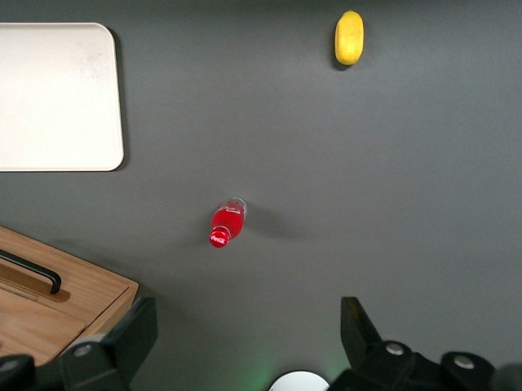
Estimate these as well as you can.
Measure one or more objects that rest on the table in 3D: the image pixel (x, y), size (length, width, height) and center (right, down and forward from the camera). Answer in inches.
1. red coca-cola bottle: [227, 223], [1.9, 1.5, 8.1], [-2.0, 1.3, 21.0] in

